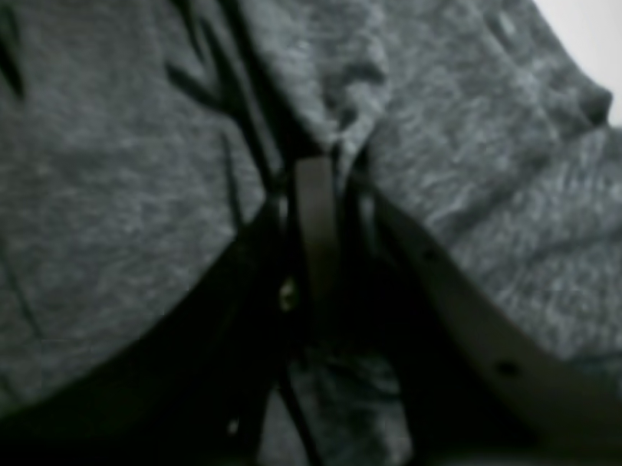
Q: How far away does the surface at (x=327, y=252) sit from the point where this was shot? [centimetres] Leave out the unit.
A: 10.5
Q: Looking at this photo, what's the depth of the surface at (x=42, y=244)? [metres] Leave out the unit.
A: 0.105
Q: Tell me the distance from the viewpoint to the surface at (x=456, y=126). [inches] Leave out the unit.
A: 4.8
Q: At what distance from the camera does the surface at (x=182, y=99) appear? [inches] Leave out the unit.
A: 4.7
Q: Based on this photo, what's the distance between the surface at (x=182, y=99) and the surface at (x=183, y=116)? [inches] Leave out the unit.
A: 0.2
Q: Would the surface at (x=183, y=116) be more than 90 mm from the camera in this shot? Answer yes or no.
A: Yes.
